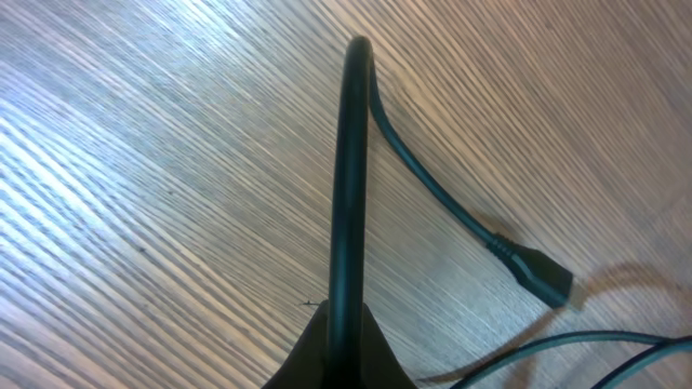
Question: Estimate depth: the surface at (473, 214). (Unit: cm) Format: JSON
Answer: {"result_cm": 18.3}

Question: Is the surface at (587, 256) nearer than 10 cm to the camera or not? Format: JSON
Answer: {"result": false}

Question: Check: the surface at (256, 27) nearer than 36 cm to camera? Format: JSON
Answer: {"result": true}

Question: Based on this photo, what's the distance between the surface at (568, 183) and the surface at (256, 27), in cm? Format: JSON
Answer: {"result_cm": 17.4}

